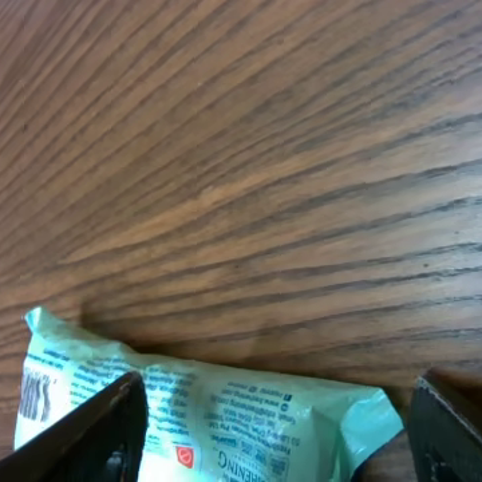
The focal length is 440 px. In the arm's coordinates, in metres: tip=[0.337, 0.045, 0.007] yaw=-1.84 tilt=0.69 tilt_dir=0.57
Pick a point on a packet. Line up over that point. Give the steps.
Packet: pixel (248, 426)
Where the gripper would land: (299, 384)
Gap right in the image ≈ -0.011 m
Gap up in the image ≈ -0.010 m
Image right, in the arm's axes = (cos(yaw), sin(yaw)) = (cos(-1.84), sin(-1.84)) = (-0.266, -0.964)
Image up, in the arm's axes = (-sin(yaw), cos(yaw)) = (0.964, -0.266)
Move = gap right × image right + gap up × image up = -0.011 × (-0.266, -0.964) + (-0.010) × (0.964, -0.266) = (-0.007, 0.013) m
Target = tip + move = (0.337, 0.045) + (-0.007, 0.013) = (0.330, 0.058) m
Length of the move = √((-0.007)² + 0.013²) = 0.015 m
Lined up before moving (within 0.02 m)? 0.015 < 0.02, so yes
